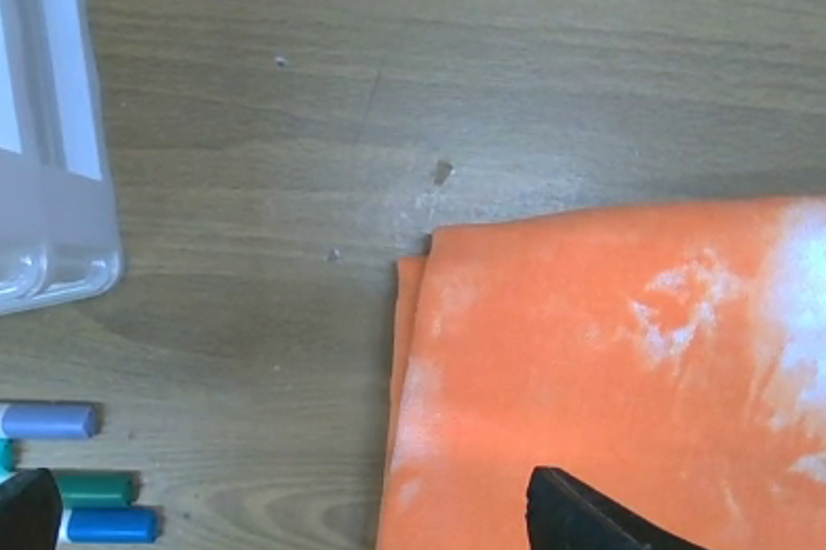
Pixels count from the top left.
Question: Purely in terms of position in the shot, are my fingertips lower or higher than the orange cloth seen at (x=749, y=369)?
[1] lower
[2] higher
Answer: 1

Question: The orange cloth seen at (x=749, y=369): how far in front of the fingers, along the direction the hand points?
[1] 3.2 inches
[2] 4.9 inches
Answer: 1

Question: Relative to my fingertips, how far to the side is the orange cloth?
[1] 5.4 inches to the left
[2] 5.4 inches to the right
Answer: 2

